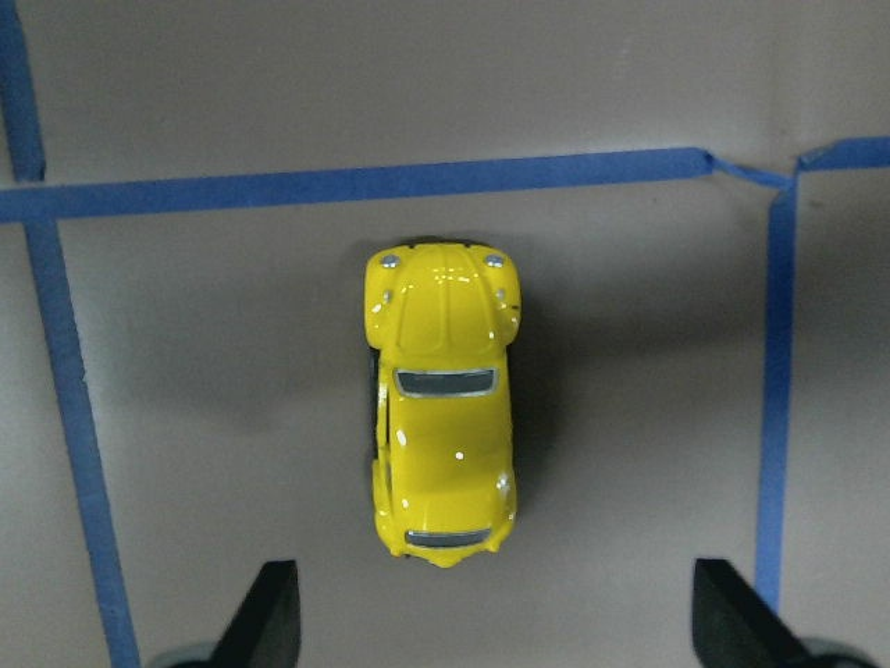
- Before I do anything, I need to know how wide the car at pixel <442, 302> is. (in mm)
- 42 mm
